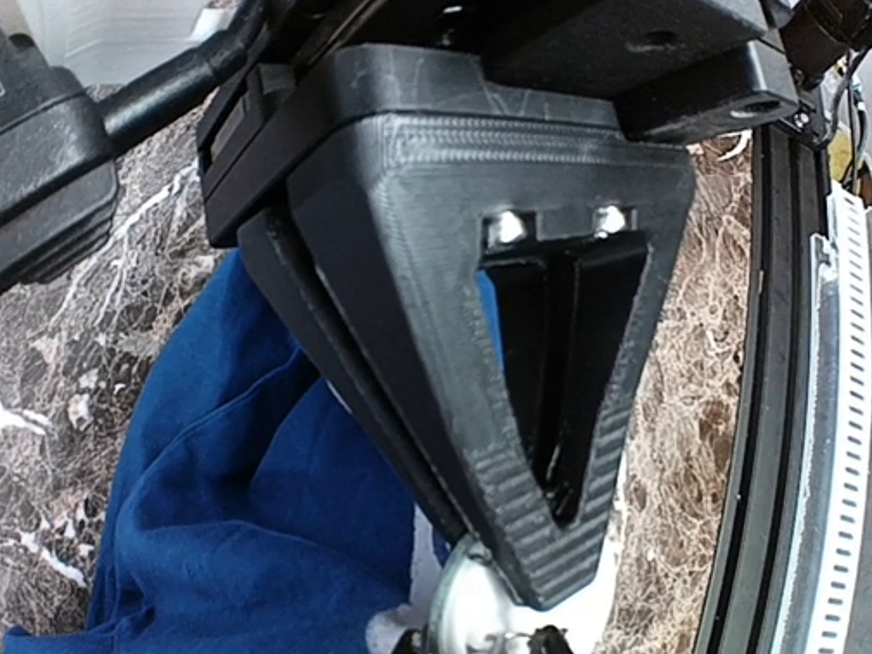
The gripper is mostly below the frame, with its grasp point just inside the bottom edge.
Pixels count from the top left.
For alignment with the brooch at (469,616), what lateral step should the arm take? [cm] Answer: left: 0.2 centimetres
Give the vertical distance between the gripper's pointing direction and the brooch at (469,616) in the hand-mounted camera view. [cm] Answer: up: 1.1 centimetres
